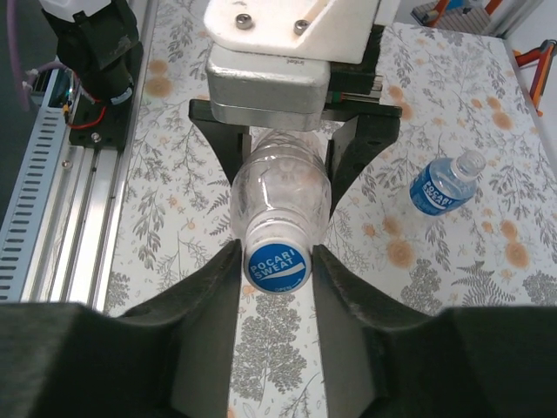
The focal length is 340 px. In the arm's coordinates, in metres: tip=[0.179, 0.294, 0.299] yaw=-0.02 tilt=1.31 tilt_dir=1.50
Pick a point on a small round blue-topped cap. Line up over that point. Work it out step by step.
Small round blue-topped cap: at (278, 265)
Spot straight below the gripper: (276, 251)
Error right in the picture: about 0.001 m
Error up in the picture: about -0.007 m
Picture right, in the arm's axes = (cos(yaw), sin(yaw)) = (cos(-0.02), sin(-0.02)) = (1.000, -0.020)
Picture up, in the arm's axes = (-sin(yaw), cos(yaw)) = (0.020, 1.000)
Move = error right * picture right + error up * picture up = 0.001 * (1.000, -0.020) + (-0.007) * (0.020, 1.000) = (0.001, -0.007) m
New position = tip + move = (0.179, 0.294) + (0.001, -0.007) = (0.180, 0.287) m
Length of the move = sqrt(0.001^2 + (-0.007)^2) = 0.007 m
Lined up before moving (within 0.02 m)? 0.007 < 0.02, so yes
